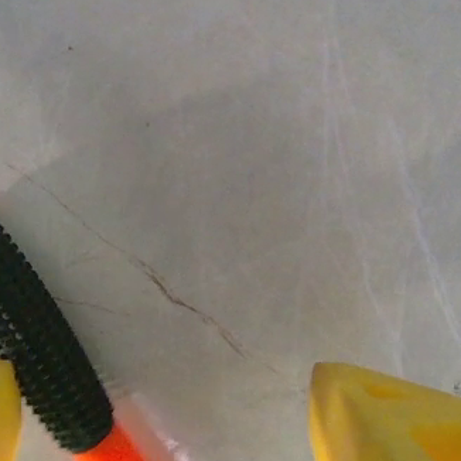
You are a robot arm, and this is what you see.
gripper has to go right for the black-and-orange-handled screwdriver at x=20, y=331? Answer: No.
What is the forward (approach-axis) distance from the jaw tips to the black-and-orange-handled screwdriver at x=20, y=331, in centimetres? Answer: 0.6 cm.
